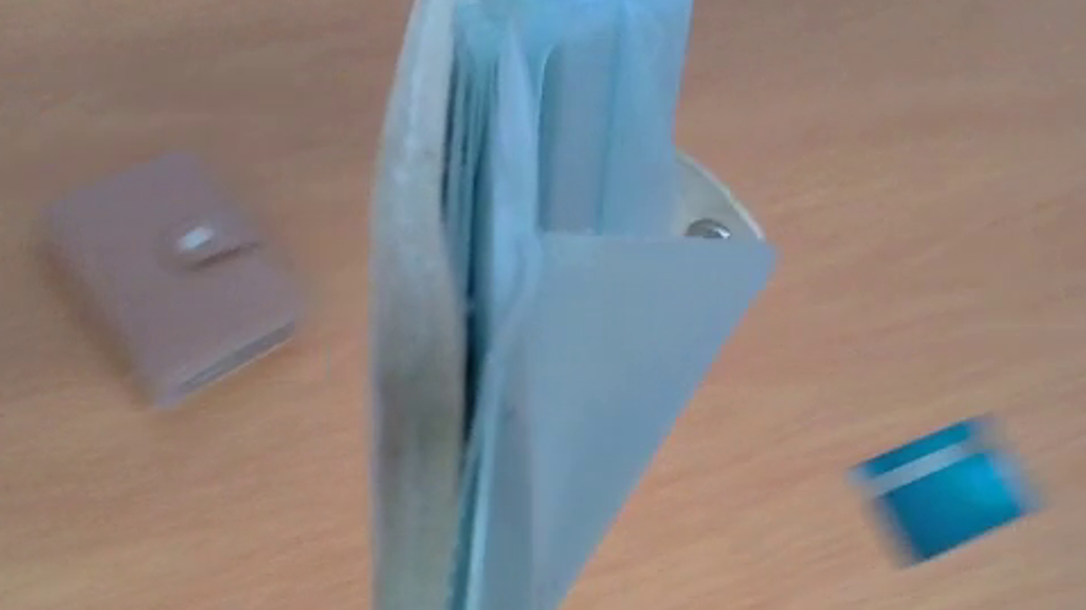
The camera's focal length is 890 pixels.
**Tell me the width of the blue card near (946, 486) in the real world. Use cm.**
5.3 cm.

